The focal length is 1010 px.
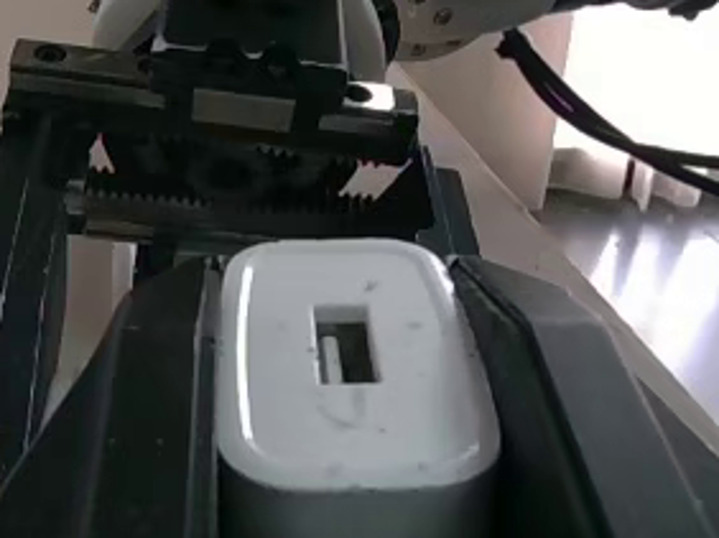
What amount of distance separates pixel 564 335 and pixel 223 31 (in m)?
0.118

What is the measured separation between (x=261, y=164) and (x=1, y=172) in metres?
0.050

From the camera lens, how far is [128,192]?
19.6cm

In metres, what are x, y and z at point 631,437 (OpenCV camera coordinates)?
(0.018, 0.011, 0.071)

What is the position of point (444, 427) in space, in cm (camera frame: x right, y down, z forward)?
(0.6, 1.2, 7.8)

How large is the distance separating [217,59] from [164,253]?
0.151ft

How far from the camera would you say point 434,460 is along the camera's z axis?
7.5 centimetres

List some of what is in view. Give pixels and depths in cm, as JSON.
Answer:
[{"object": "white charger", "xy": [342, 483], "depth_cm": 7.3}]

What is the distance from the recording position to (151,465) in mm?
65

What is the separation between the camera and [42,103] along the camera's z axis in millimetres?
175

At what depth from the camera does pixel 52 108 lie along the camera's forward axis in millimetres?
176

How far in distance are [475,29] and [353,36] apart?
0.106 meters

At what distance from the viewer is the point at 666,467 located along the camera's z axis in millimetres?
69

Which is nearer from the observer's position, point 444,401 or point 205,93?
point 444,401

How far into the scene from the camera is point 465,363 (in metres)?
0.084

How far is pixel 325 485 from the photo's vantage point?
0.237 ft
